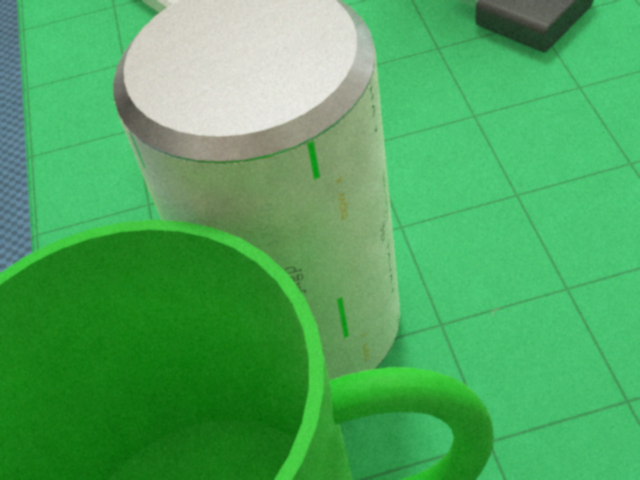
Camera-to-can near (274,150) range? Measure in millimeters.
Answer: around 204 mm
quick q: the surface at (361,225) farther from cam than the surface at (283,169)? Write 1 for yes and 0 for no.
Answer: 1
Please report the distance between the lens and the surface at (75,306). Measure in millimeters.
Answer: around 230 mm
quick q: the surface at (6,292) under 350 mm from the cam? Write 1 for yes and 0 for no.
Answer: 1
